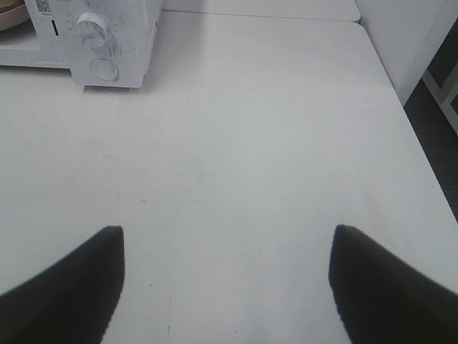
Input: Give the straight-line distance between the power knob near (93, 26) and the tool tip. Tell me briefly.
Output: The power knob near (93, 26) is located 15.1 in from the end effector's fingertips.
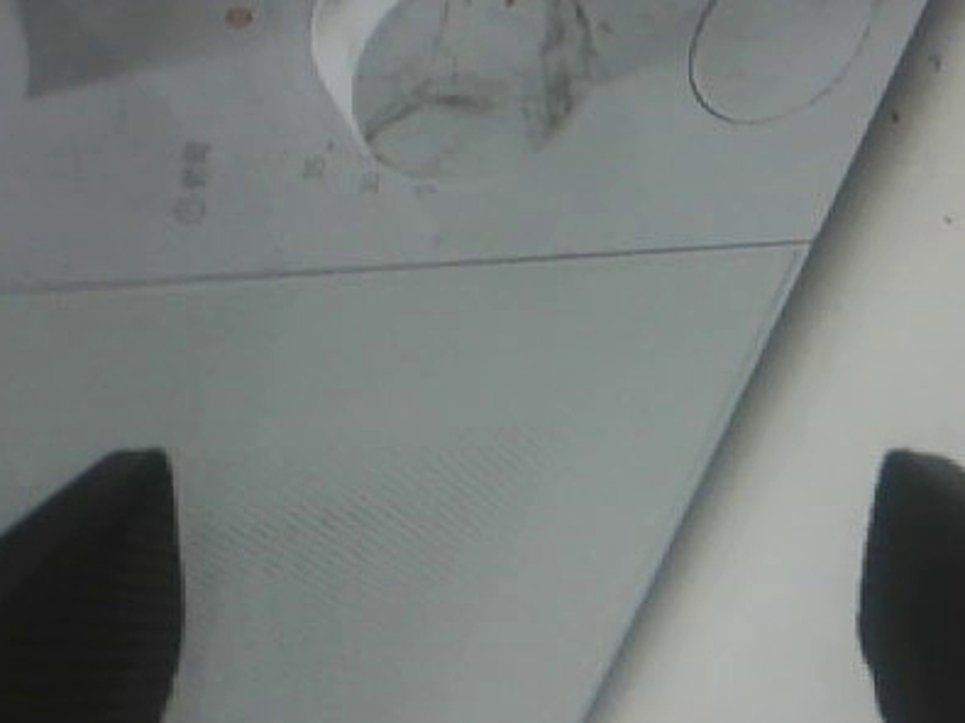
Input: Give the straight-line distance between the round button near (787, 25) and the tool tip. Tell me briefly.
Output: The round button near (787, 25) is located 4.4 in from the end effector's fingertips.
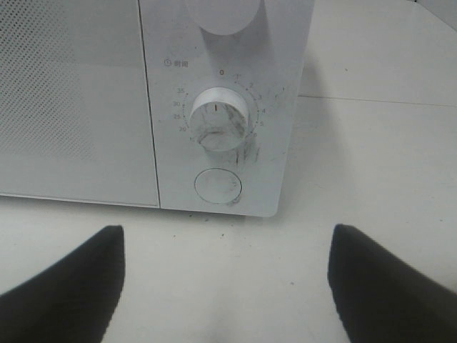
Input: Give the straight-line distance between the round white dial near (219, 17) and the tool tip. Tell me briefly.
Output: The round white dial near (219, 17) is located 4.6 in from the end effector's fingertips.
